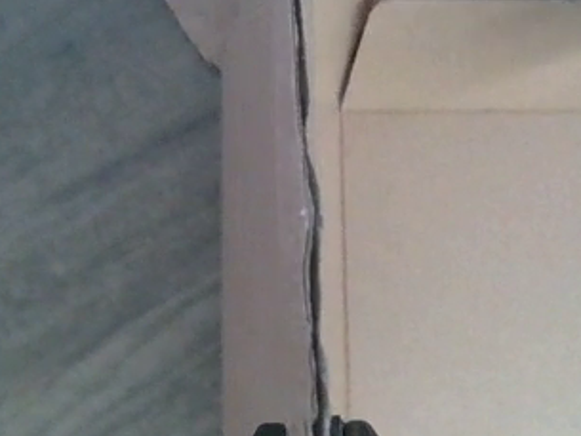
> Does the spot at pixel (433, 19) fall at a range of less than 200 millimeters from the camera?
No.
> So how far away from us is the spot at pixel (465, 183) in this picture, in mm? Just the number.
342
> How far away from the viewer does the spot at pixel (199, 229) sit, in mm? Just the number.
339
